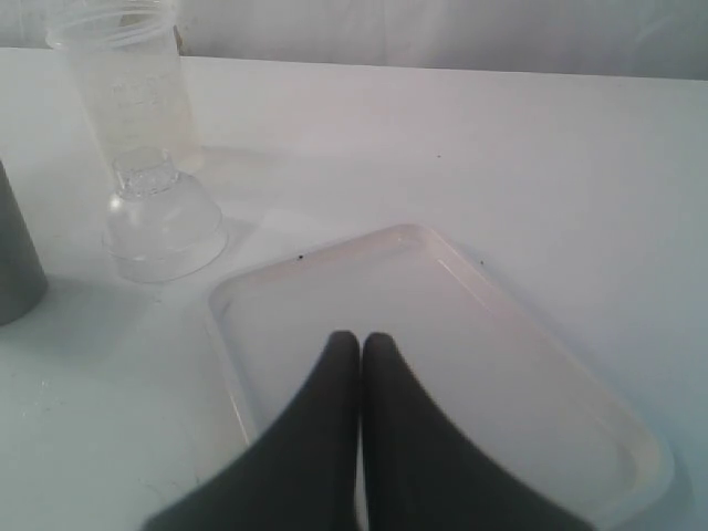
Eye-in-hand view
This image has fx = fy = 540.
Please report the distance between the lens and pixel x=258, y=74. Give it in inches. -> 30.2 in
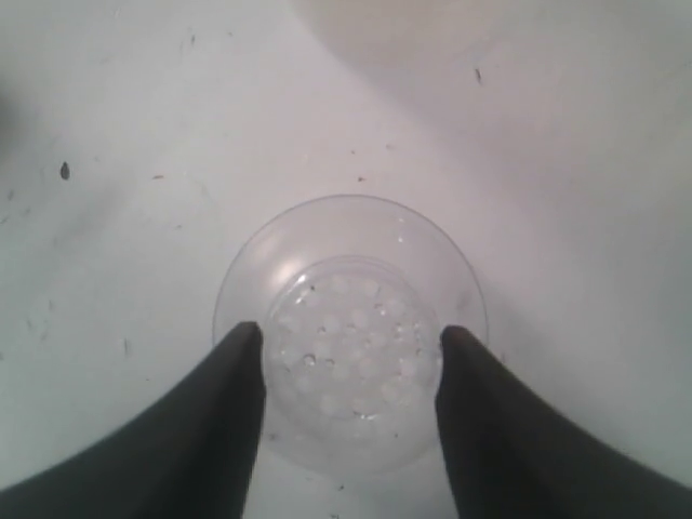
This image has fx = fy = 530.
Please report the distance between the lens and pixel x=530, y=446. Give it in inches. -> 2.9 in
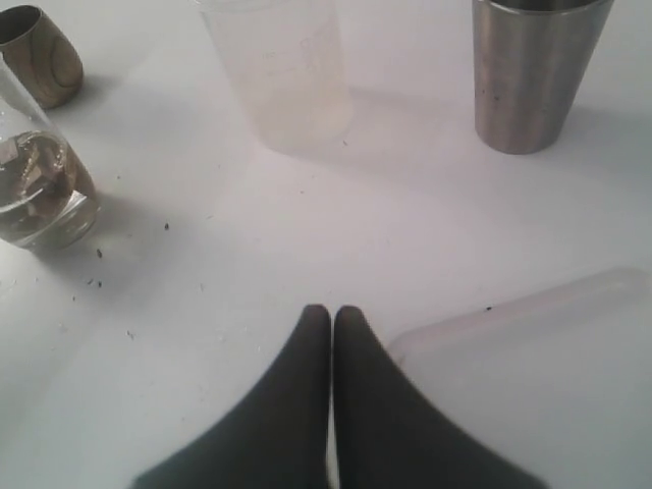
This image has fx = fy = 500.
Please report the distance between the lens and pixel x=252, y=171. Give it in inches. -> 16.3 in
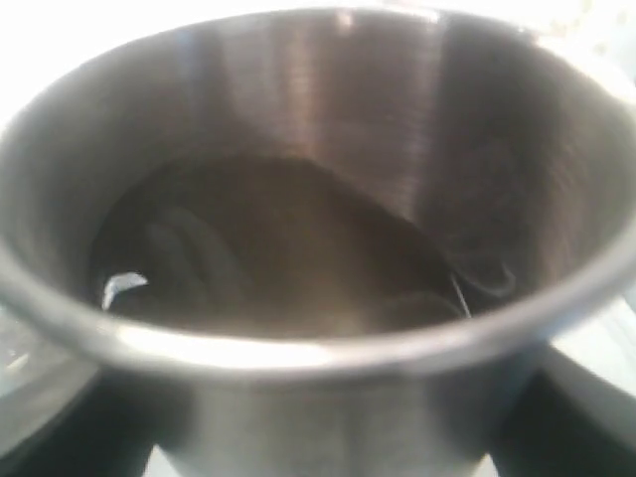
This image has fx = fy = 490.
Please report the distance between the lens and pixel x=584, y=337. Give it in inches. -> 16.5 in
